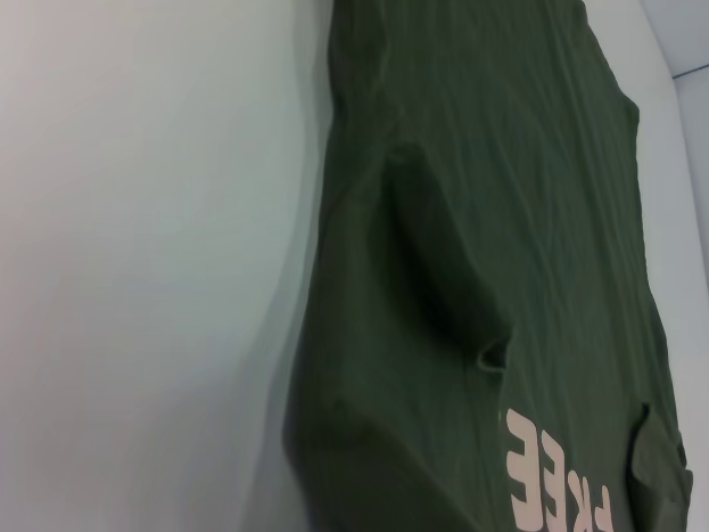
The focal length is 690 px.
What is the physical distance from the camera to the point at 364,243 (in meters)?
0.246

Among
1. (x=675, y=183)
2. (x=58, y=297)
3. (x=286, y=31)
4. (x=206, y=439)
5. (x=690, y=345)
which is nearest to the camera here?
(x=58, y=297)

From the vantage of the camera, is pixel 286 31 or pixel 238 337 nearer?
pixel 238 337

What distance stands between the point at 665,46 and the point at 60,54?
1.108m

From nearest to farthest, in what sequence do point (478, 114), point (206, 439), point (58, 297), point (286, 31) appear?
point (58, 297) → point (206, 439) → point (286, 31) → point (478, 114)

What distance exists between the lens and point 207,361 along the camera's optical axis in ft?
0.616

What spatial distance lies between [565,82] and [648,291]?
20.7 centimetres

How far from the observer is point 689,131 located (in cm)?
109.5

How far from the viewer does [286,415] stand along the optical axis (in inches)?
8.22

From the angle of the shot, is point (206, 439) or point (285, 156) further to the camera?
point (285, 156)

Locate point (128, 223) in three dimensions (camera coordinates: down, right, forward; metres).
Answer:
(-0.011, -0.058, 0.176)

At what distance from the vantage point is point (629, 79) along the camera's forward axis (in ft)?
2.680

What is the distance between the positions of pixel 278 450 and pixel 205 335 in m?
0.042

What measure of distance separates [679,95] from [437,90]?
3.053ft

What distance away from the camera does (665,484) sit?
0.502m

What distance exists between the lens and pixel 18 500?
5.44 inches

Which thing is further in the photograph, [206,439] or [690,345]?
[690,345]

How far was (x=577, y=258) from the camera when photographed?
1.598ft

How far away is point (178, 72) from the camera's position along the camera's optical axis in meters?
0.204

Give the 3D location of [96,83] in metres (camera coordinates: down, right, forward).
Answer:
(-0.047, -0.066, 0.178)

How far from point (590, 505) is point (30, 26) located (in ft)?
1.217

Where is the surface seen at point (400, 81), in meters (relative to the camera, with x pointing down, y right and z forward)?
(-0.085, 0.021, 0.320)

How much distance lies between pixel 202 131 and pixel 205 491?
0.102 meters
